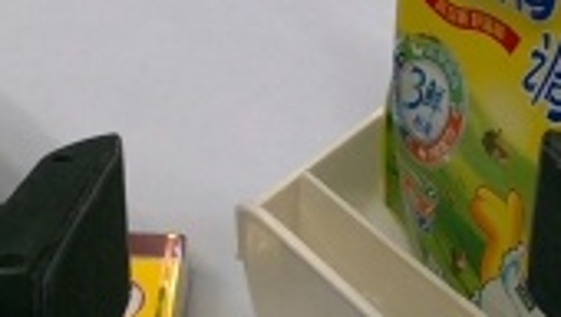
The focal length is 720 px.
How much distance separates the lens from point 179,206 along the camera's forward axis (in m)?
0.309

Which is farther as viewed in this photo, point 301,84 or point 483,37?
point 301,84

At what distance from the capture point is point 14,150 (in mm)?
330

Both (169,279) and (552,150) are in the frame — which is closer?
(552,150)

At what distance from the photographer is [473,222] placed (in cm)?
21.1

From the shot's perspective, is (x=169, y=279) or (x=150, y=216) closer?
(x=169, y=279)

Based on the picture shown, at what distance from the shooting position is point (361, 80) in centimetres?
36.2

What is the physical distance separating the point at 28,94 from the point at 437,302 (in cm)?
23.6

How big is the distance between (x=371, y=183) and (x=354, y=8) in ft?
0.478

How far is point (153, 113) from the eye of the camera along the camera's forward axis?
347 millimetres

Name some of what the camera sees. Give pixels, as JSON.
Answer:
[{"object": "box", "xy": [140, 315]}]

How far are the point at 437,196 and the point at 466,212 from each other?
0.016m

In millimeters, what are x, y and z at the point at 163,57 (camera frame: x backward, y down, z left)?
(-374, -53, 62)

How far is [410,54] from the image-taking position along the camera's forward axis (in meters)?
0.225

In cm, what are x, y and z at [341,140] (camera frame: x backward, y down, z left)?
(-26.3, -0.7, -2.2)

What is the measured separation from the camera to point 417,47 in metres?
0.222

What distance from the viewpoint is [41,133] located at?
0.338 m

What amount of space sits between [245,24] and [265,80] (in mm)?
47
